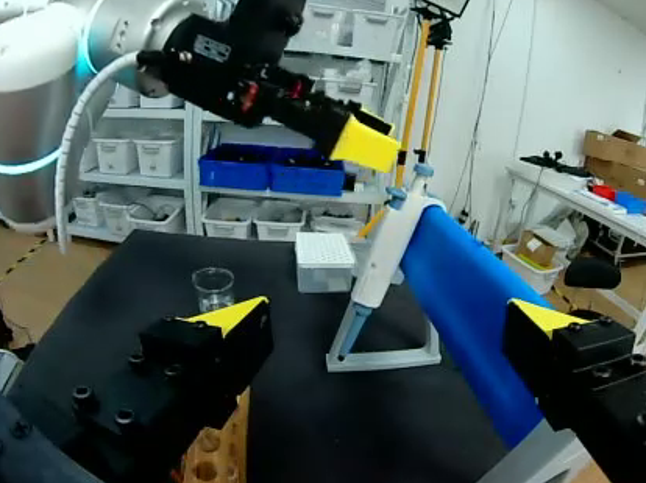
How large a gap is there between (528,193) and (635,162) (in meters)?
1.358

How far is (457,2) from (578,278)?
4.919 ft

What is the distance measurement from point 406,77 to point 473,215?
153.1cm

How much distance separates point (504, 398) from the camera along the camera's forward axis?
13.9cm

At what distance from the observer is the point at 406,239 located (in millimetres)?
289

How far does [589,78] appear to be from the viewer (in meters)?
2.085

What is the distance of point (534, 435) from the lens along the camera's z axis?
0.105 m

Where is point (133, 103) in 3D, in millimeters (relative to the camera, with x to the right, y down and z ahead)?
(-1259, -790, 1717)

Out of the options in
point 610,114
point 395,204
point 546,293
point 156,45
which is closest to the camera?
point 156,45

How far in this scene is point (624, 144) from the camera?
6.511ft

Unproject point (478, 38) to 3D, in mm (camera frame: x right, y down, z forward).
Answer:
(1150, -1559, 1966)

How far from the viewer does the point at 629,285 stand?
1.875 m

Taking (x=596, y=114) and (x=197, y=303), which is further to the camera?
(x=596, y=114)

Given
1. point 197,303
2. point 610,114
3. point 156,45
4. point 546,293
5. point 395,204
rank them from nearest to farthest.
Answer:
point 156,45 → point 395,204 → point 197,303 → point 546,293 → point 610,114

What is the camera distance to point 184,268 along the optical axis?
0.643 meters

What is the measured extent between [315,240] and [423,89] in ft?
6.404

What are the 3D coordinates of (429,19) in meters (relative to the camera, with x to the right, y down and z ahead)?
(0.513, -1.144, 1.350)

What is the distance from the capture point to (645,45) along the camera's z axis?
6.054ft

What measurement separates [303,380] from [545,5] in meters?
3.228

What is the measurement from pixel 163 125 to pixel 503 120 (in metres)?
2.694

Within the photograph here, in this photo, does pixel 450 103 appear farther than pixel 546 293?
Yes

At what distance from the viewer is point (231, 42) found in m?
0.190
